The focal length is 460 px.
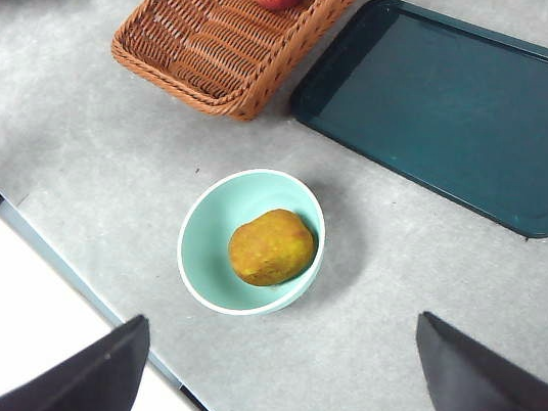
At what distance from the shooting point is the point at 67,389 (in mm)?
84

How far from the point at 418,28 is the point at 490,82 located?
9.5 cm

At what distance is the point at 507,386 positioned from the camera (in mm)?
81

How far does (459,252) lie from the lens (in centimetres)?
35.7

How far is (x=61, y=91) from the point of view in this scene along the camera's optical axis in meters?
0.58

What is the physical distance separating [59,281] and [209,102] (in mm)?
230

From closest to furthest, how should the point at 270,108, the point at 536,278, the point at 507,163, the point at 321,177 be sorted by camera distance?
1. the point at 536,278
2. the point at 507,163
3. the point at 321,177
4. the point at 270,108

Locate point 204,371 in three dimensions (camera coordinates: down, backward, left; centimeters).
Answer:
(13.7, -37.8, 5.7)

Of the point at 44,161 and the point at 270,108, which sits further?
the point at 44,161

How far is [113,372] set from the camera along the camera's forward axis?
0.328 feet

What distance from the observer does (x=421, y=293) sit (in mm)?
353

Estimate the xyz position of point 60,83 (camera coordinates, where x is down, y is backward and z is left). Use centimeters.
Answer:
(-15.3, -59.1, 26.7)

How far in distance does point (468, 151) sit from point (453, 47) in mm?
114

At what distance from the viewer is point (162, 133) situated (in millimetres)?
505

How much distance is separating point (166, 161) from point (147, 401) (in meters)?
0.23

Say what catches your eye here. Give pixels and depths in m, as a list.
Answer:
- plate [459,107]: 0.406 m
- bowl [204,250]: 0.381 m

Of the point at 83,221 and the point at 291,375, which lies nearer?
the point at 291,375

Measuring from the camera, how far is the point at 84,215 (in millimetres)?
488
